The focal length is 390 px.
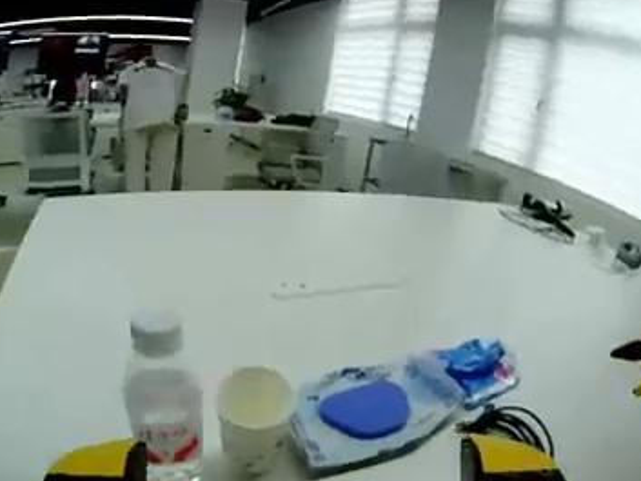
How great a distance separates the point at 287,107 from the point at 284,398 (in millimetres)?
6029

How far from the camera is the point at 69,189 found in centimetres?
216.3

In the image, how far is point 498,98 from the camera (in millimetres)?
2792

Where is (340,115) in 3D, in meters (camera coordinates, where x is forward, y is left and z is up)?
(4.713, -0.261, 1.593)

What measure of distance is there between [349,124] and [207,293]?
13.681 ft

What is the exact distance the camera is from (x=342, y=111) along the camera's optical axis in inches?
185.10

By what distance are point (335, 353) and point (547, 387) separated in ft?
1.105

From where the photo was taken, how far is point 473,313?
0.669 m

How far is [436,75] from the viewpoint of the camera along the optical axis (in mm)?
3359

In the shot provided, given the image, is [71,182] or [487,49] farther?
[487,49]

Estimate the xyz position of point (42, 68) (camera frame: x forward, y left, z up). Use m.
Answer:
(2.229, 2.149, 1.433)

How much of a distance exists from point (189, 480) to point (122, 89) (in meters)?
2.764

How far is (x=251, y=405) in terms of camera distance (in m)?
0.282

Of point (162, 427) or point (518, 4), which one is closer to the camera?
point (162, 427)

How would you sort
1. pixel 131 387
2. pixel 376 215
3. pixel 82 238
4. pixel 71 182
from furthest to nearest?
1. pixel 71 182
2. pixel 376 215
3. pixel 82 238
4. pixel 131 387

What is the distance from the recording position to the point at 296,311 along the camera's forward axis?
576mm

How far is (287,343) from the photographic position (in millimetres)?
497

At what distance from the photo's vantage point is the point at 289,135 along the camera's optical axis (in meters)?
3.713

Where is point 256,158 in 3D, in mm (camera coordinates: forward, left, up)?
(3885, 648, 850)

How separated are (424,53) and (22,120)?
11.643ft

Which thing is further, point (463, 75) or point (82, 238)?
point (463, 75)

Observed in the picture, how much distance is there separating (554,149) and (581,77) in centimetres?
61.2

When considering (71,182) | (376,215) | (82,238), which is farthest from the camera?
(71,182)
